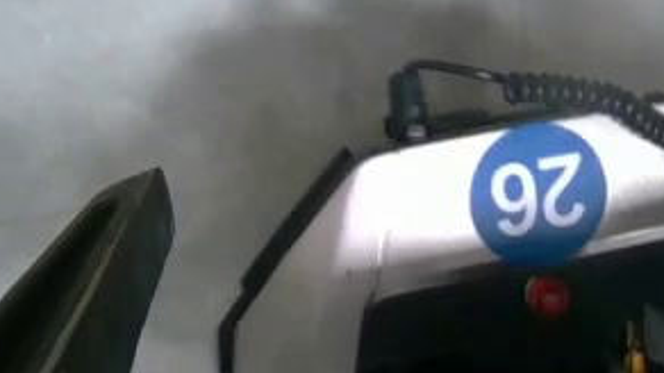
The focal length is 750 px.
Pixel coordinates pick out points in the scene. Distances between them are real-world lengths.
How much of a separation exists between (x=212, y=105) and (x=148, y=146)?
0.07 meters

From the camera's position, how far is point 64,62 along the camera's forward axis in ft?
2.16

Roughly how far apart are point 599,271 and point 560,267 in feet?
0.10

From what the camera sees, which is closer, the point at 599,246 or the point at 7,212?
the point at 599,246

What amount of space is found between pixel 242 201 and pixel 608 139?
0.34 meters

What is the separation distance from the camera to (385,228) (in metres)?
0.48

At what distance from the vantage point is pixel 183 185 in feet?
2.24

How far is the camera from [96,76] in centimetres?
66.3

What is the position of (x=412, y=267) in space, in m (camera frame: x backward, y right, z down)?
(-0.491, 0.054, 0.054)

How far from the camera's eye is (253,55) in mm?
671

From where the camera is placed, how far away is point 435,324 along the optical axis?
0.50 m

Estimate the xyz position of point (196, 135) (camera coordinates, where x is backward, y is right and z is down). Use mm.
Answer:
(-679, -119, -45)

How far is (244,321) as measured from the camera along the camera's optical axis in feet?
1.66

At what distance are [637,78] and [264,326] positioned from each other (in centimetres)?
45.5

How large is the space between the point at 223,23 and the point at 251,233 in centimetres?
18.9

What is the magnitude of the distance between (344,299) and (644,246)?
0.709 feet

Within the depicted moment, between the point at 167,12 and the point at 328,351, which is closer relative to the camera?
the point at 328,351

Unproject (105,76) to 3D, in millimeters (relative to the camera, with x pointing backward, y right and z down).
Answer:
(-663, -192, -94)

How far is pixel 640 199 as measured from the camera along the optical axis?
50.2 cm

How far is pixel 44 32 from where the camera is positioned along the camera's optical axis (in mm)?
652
